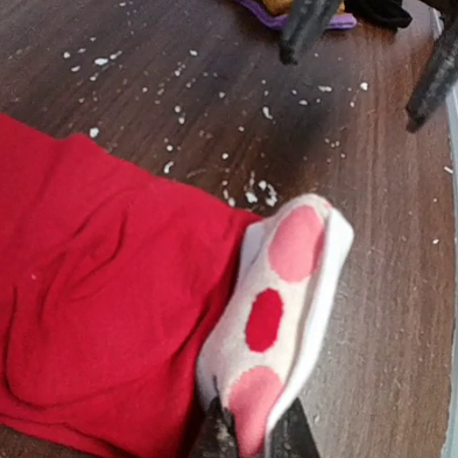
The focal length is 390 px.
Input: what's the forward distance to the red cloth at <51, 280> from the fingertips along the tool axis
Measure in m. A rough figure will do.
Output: 0.01
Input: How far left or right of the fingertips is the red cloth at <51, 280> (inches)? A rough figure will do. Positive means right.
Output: -2
